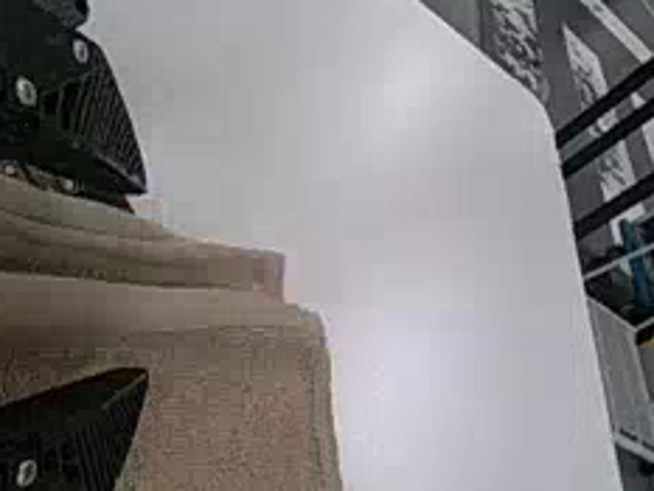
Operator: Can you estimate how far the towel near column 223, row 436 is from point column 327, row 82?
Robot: Roughly 29.4 cm in a straight line.
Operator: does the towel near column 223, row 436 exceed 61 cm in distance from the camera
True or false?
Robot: False
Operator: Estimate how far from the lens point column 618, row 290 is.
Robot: About 242.2 cm.
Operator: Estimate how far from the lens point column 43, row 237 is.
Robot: About 24.3 cm.
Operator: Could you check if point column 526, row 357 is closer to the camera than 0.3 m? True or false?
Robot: False
